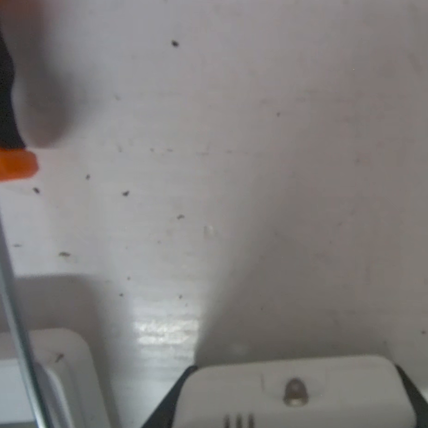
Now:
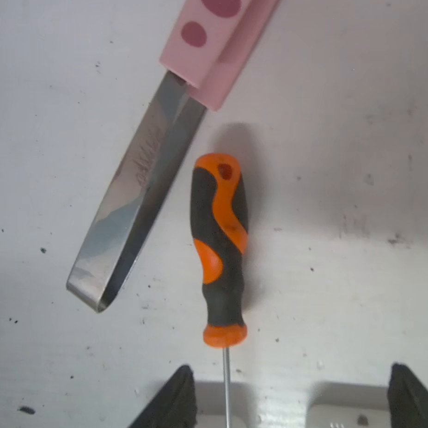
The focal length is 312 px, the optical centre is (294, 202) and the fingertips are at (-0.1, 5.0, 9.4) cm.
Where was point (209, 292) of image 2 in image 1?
out of view
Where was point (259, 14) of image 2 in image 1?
out of view
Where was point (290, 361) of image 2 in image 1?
[155, 229]
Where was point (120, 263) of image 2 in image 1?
out of view
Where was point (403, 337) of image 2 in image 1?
[358, 168]
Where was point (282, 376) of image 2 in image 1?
[145, 256]
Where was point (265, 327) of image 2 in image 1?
[100, 170]
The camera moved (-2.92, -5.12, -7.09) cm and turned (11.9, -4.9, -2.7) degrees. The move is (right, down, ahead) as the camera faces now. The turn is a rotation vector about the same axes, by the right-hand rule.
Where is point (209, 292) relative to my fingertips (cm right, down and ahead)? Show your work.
Match in image 1: out of view, so can't triangulate
Depth ≈ 13.6 cm
Right of the camera ≈ -3.7 cm
Down from the camera ≈ 3.7 cm
From the fingertips = (right, down, depth) − fingertips = (-3.7, 3.7, 13.6) − (-0.1, 5.0, 9.4) = (-3.6, -1.3, 4.2) cm
Between the fingers? no
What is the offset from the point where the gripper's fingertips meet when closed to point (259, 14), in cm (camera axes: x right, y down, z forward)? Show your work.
Match in image 1: out of view, so can't triangulate
Depth ≈ 14.1 cm
Right of the camera ≈ -1.6 cm
Down from the camera ≈ -8.0 cm
From the fingertips = (right, down, depth) − fingertips = (-1.6, -8.0, 14.1) − (-0.1, 5.0, 9.4) = (-1.5, -13.0, 4.7) cm
Between the fingers? no
